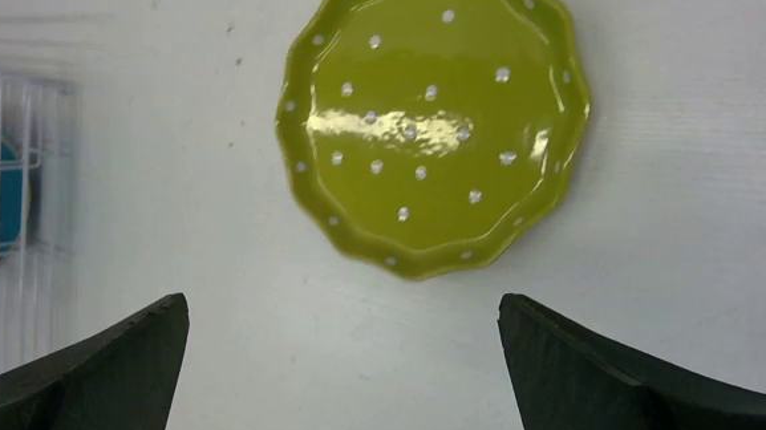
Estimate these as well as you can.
Compared with the fingertips, the green plate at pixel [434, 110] sits off to the side by 56 millimetres right.
Along where the gripper points, the separation between its tips and the green plate is 180 millimetres.
